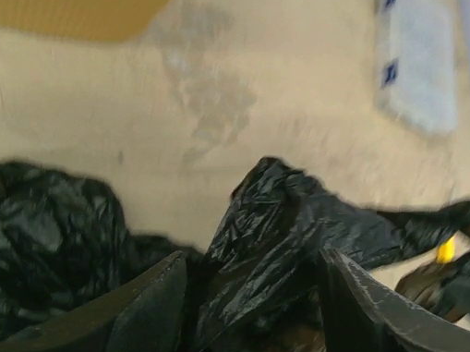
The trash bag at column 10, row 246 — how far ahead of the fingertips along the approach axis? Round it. 4 cm
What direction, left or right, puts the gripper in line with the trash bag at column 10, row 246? Left
